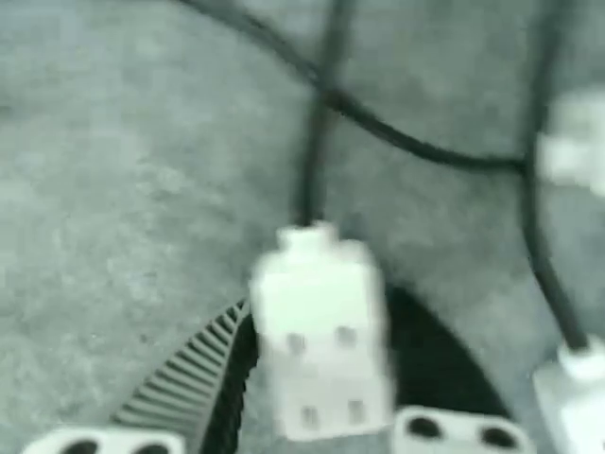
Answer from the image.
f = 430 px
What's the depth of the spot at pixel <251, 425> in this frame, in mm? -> 139
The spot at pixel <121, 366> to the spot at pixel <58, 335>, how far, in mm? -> 22
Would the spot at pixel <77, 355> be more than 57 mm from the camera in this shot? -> yep
